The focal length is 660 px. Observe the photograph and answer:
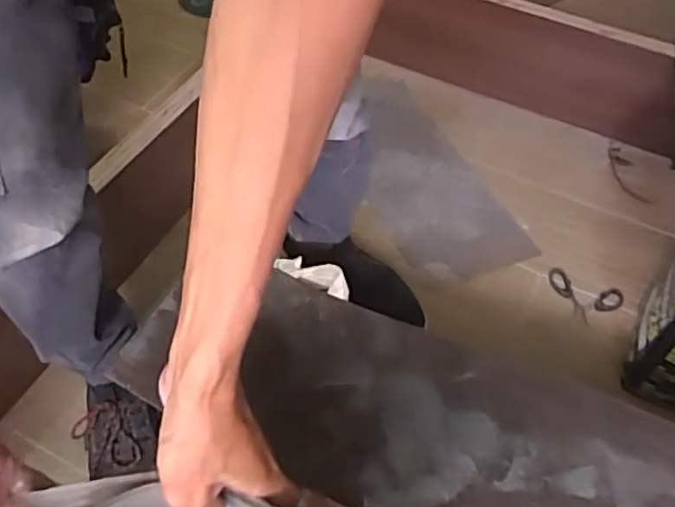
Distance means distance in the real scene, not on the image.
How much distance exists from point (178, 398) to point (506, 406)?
0.438 meters

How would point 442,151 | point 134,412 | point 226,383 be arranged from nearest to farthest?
point 226,383, point 134,412, point 442,151

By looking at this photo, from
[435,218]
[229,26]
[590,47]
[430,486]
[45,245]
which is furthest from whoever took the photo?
[590,47]

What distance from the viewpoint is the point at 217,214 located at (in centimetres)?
32.4

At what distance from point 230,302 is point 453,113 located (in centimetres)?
113.8

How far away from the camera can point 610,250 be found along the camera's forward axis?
1169 millimetres

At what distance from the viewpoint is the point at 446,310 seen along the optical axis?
1.024m

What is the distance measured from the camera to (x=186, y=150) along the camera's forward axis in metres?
1.113

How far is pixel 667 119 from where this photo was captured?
142.8 cm

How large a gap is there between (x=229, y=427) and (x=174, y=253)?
75.0 cm

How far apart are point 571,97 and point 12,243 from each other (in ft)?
4.604

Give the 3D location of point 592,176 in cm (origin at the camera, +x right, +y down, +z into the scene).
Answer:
(50.0, -15.2, 132.4)

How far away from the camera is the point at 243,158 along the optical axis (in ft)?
1.025

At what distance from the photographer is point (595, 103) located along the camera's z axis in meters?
1.578

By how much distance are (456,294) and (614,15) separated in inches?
41.86

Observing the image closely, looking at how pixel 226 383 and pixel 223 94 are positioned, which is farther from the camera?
pixel 226 383

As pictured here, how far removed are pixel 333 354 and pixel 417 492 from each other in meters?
0.183

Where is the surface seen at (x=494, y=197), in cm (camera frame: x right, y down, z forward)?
(29.5, -10.7, 126.6)

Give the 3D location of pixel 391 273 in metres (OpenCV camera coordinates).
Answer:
(0.084, 0.030, 1.044)

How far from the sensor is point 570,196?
1.293 meters

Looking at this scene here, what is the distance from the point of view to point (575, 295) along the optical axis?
109.0cm

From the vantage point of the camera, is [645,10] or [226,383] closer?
[226,383]
